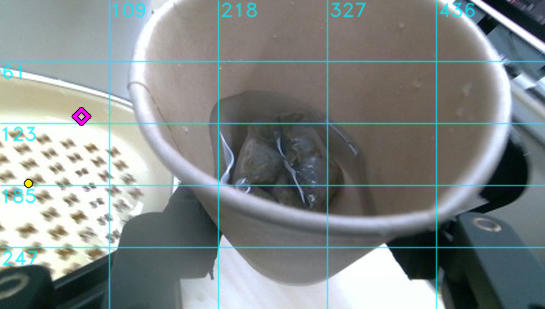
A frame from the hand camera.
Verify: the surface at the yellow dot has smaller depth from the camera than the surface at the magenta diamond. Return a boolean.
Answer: True
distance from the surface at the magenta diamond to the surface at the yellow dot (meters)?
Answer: 0.049 metres
